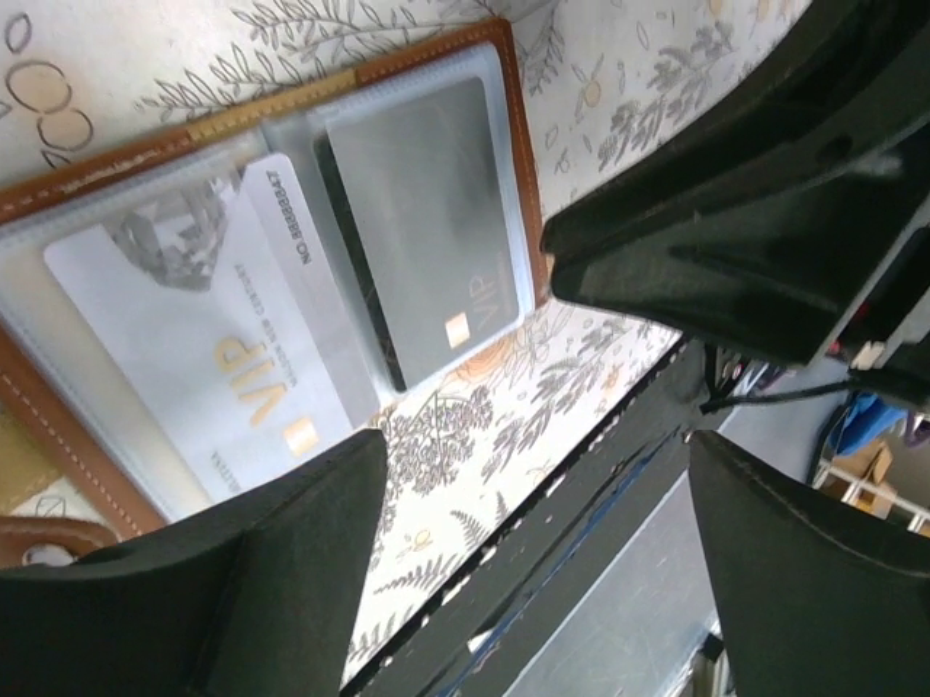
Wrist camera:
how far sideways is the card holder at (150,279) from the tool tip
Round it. left by 3 in
